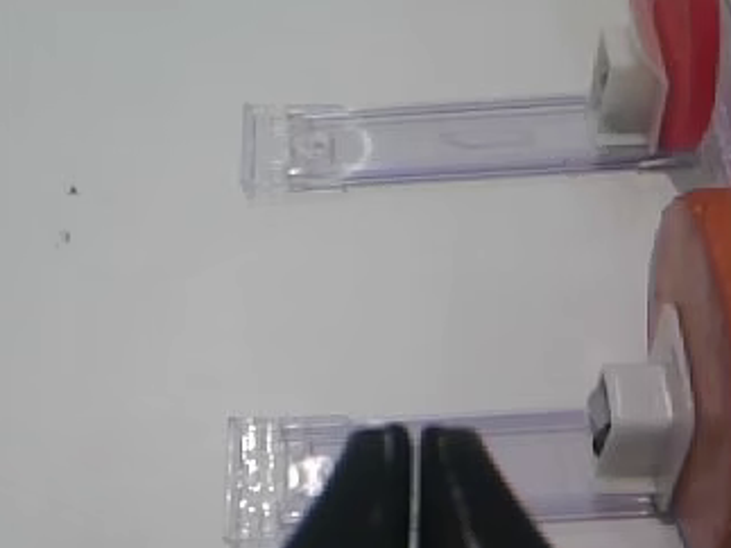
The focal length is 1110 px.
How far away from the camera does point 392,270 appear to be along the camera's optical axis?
357mm

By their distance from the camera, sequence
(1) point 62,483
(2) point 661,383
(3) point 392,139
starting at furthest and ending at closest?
(3) point 392,139 → (1) point 62,483 → (2) point 661,383

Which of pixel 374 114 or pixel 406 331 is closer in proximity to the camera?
pixel 406 331

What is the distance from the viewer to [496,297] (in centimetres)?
34.7

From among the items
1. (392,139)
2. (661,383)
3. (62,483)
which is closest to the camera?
(661,383)

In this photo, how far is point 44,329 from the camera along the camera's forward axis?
360mm

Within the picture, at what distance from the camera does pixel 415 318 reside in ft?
1.137

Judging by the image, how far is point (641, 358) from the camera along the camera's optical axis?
12.99 inches

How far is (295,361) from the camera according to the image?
1.128ft

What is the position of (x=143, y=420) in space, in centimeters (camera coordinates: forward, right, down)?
(33.9, -6.6, 4.4)

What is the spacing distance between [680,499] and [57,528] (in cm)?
17.4

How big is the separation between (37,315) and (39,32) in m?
0.127

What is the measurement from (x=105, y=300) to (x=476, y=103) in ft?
0.472

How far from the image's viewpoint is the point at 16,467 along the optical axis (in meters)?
0.337

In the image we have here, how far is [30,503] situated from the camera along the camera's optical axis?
13.00 inches

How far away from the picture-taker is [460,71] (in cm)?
39.9

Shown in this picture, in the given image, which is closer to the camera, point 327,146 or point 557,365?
point 557,365

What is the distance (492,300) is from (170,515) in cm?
11.5

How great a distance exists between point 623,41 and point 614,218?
0.186 ft

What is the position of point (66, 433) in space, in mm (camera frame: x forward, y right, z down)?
(340, -89, 48)

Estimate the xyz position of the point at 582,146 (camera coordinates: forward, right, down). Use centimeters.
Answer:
(37.1, 7.4, -4.3)

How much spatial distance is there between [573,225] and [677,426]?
0.103 meters

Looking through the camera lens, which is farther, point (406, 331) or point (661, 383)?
point (406, 331)
